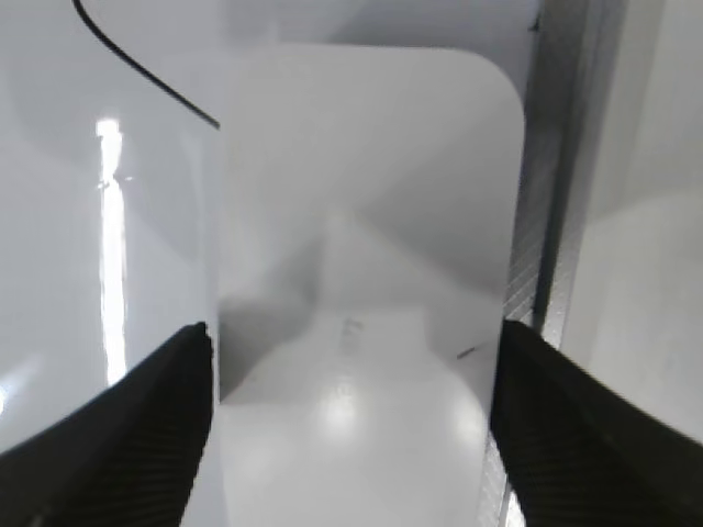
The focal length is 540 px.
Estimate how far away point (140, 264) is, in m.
0.162
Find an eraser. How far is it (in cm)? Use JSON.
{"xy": [368, 253], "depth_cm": 10.7}
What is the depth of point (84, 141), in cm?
15.5
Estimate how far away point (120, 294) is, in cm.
16.7
